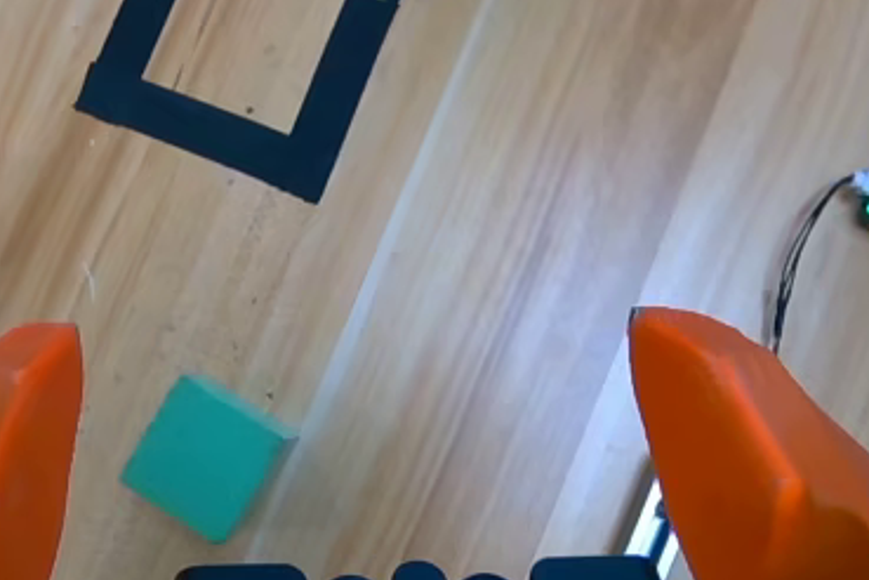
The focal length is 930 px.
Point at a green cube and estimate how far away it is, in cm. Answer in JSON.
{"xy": [210, 449], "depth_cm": 29.7}
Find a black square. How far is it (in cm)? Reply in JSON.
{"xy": [293, 161], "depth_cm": 34.6}
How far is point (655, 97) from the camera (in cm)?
33.2
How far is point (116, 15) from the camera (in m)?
0.362
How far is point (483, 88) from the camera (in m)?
0.340
